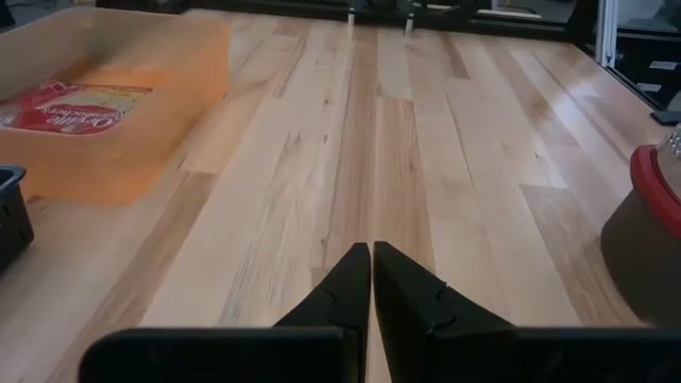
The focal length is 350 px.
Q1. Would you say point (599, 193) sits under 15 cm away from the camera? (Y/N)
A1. N

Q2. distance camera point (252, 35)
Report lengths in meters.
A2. approximately 0.556 m

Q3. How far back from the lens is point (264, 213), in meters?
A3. approximately 0.267 m

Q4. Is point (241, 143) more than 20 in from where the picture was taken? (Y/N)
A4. N

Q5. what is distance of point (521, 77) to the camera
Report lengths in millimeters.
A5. approximately 497 mm

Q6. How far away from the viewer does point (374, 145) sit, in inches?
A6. approximately 13.6 in

